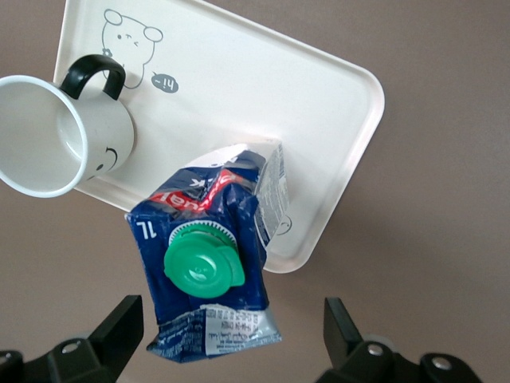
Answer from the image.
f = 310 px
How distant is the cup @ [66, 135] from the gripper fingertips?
Roughly 10.8 inches

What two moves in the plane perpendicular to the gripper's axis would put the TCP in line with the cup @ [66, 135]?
Left: 7.4 inches, up: 4.0 inches

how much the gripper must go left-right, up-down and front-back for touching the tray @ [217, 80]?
Left: 1.0 inches, up: 6.0 inches, forward: 5.9 inches

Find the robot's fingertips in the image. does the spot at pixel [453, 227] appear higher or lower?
Higher

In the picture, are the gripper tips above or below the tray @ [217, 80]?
Below

